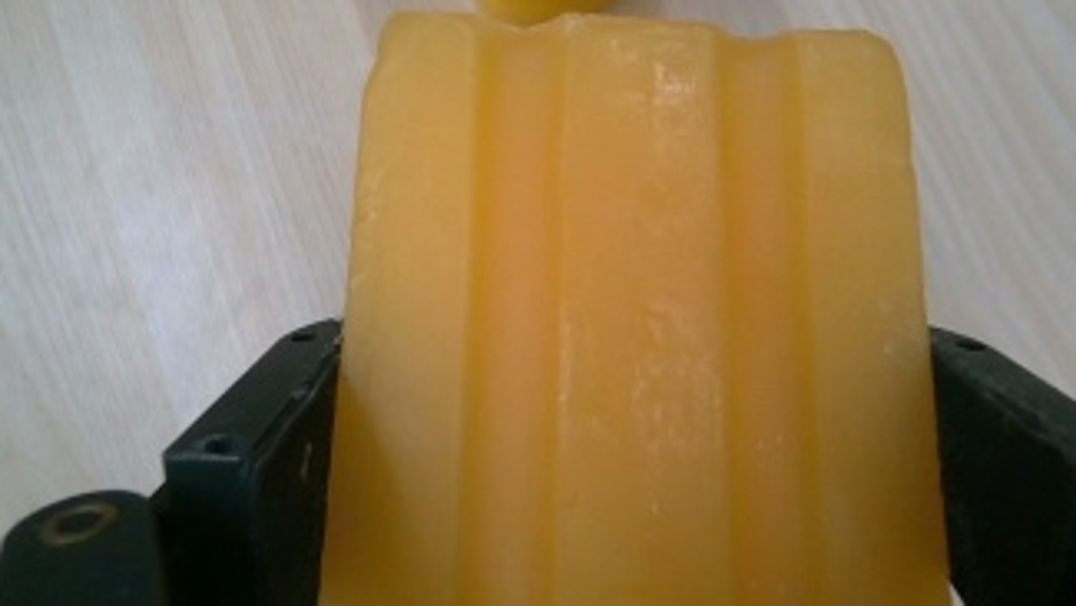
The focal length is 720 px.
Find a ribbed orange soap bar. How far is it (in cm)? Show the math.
Location: (637, 508)
Edge pixels: (345, 359), (925, 359)
Span in the image = 925 - 345 = 580 px
Real span ~ 6.6 cm
Distance from the camera = focal length * real span / span in the image = 720 * 6.6 / 580 = 8.2 cm
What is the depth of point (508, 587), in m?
0.076
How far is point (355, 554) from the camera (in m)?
0.077
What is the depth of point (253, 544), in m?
0.064
